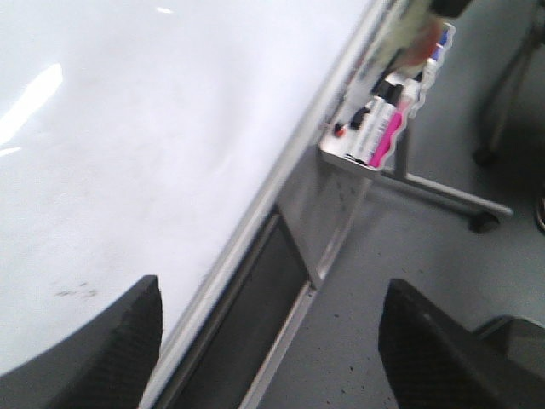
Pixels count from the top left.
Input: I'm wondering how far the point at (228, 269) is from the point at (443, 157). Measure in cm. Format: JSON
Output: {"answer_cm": 107.7}
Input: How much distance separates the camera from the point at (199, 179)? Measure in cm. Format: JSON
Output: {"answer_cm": 33.6}
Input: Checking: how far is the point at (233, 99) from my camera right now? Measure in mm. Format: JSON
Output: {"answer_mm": 353}
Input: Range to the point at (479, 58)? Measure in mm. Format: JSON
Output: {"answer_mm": 1411}
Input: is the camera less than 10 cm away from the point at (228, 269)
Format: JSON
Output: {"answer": false}
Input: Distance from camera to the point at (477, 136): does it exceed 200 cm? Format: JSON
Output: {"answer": false}
